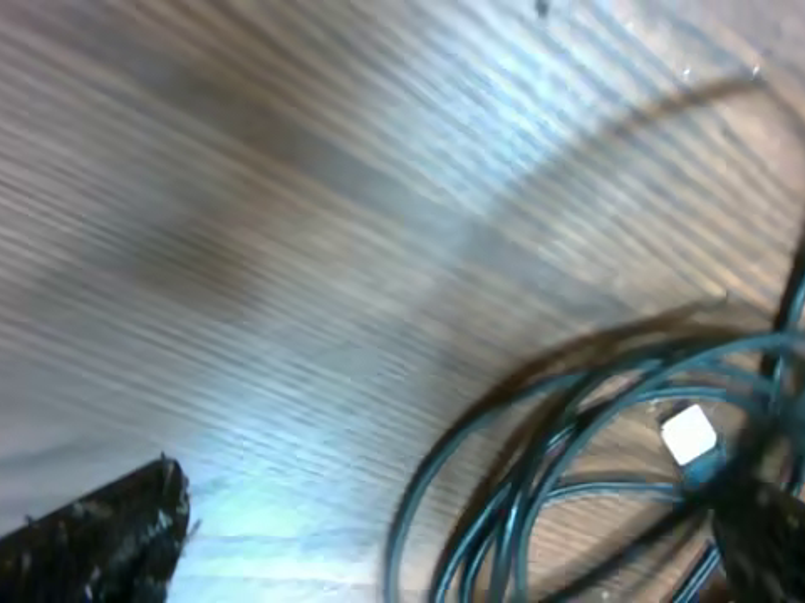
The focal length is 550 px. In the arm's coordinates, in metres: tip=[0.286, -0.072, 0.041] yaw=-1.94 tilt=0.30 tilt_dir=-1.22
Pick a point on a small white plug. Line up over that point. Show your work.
Small white plug: pixel (688, 438)
Where the gripper would land: (413, 384)
Offset right in the picture ~ 0.083 m
Offset up in the picture ~ -0.025 m
Picture right, in the arm's axes = (cos(yaw), sin(yaw)) = (cos(-1.94), sin(-1.94)) = (-0.361, -0.933)
Picture up, in the arm's axes = (-sin(yaw), cos(yaw)) = (0.933, -0.361)
Move = offset right * picture right + offset up * picture up = 0.083 * (-0.361, -0.933) + (-0.025) * (0.933, -0.361) = (-0.053, -0.068) m
New position = tip + move = (0.286, -0.072) + (-0.053, -0.068) = (0.233, -0.140) m
Distance to move = sqrt((-0.053)**2 + (-0.068)**2) = 0.086 m
Lined up before moving (within 0.02 m)? 0.086 >= 0.02, so no
